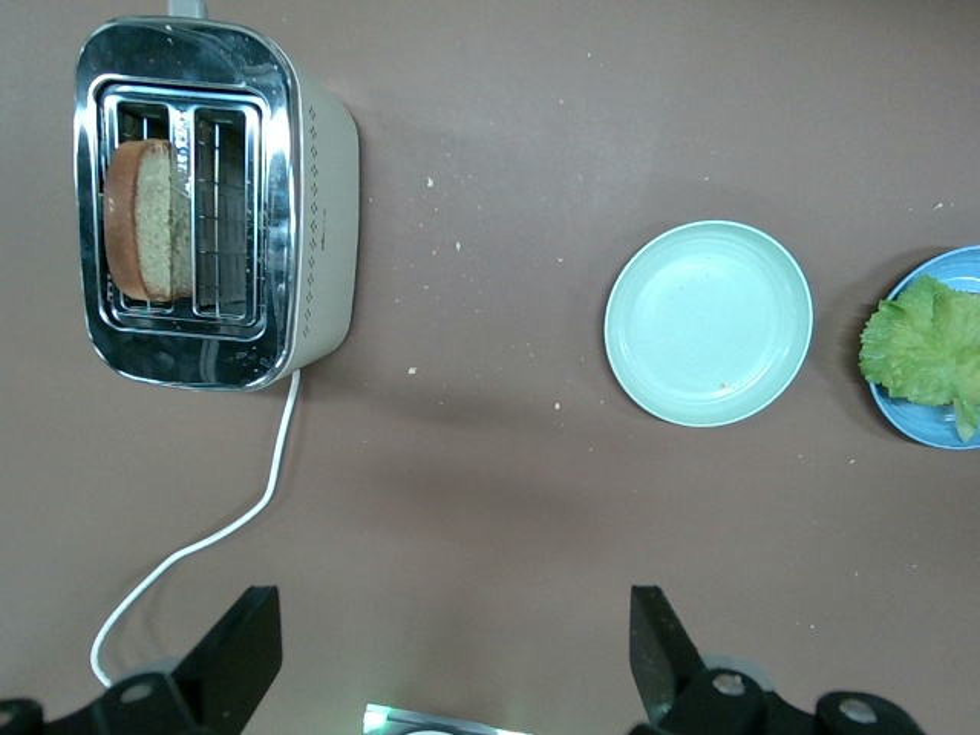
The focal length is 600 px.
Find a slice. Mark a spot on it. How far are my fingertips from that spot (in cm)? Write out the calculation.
Where the fingertips would meet: at (457, 598), depth ~ 16.4 cm
Slice: at (144, 198), depth ~ 36.7 cm
Ahead = object depth - fingertip depth = 36.7 - 16.4 = 20.3 cm
Right of the fingertips ~ -20.8 cm
Down from the fingertips ~ -17.2 cm
Distance = sqrt(ahead**2 + right**2 + down**2) = sqrt(20.3**2 + (-20.8)**2 + (-17.2)**2) = 33.8 cm
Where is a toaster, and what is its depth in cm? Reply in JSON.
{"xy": [264, 141], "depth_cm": 39.2}
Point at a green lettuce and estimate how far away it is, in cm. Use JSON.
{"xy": [921, 340], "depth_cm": 54.6}
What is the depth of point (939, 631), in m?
0.642
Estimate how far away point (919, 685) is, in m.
0.655
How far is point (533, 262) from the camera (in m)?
0.581
